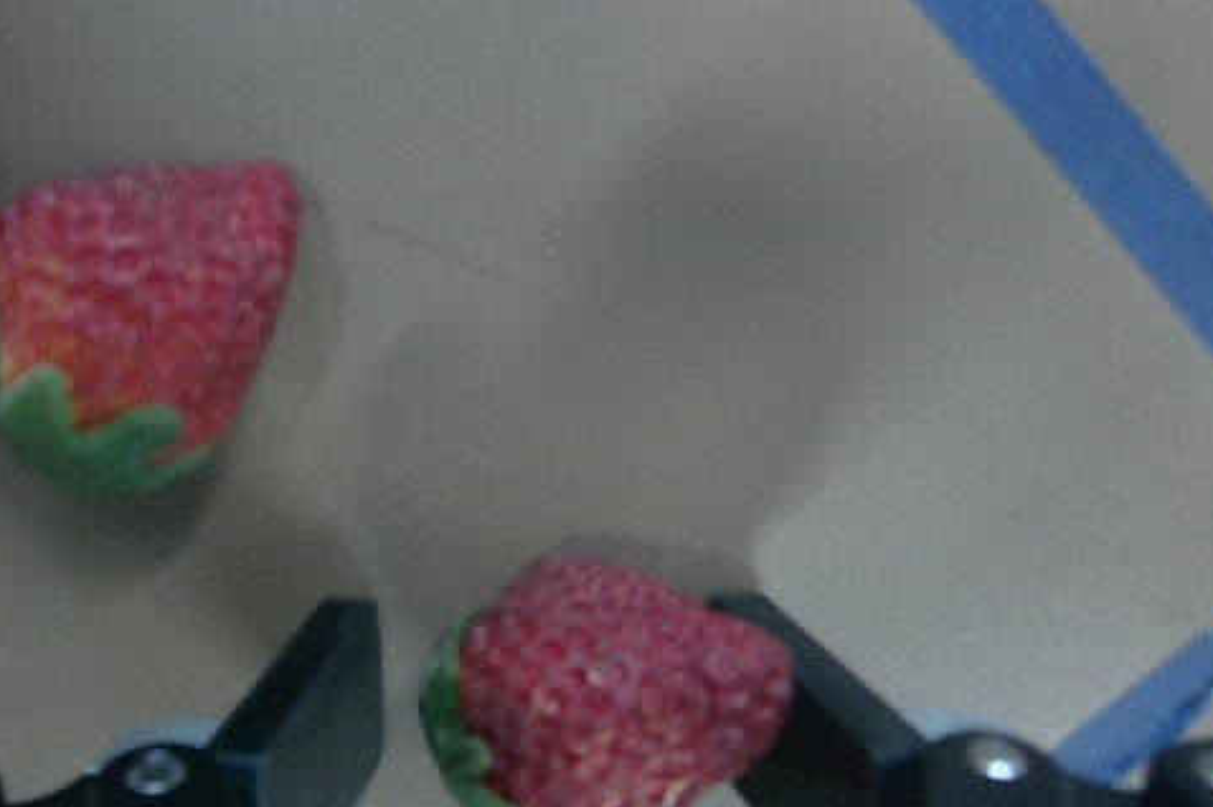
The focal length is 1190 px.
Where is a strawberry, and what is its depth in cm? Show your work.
Pixel: (595, 699)
Endpoints: (509, 591), (690, 803)
Size in the image = √((690 − 509)² + (803 − 591)²) = 279 px
Physical size ≈ 2.8 cm
Depth = focal length × physical size / size in the image = 1190 × 2.8 / 279 = 11.9 cm
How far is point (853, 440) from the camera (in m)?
0.139
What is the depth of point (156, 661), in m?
0.146
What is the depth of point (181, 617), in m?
0.144
